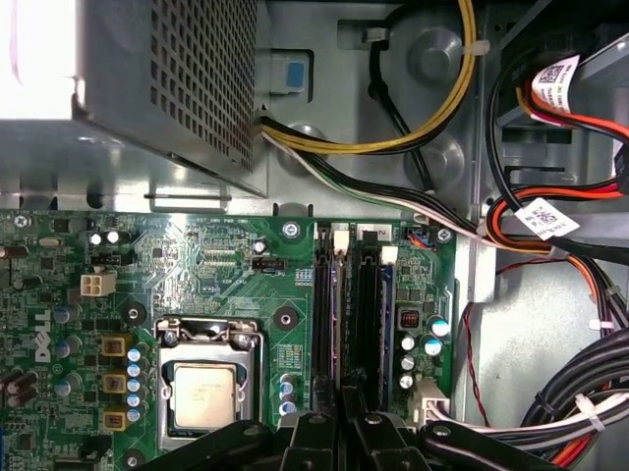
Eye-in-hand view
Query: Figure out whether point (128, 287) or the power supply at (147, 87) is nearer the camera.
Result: The power supply at (147, 87)
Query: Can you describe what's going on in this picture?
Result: A black gripper reaches over the green circuit board inside an open computer case, with bundles of coloured cables and a perforated metal box around it.
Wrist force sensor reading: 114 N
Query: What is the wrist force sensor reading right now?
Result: The wrist force sensor reads 114 N.
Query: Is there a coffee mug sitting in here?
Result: No, there's no coffee mug in view.
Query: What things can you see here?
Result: Circuit board, processor, memory sticks, metal box, cables, black gripper
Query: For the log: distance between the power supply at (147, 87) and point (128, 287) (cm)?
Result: About 15.0 cm
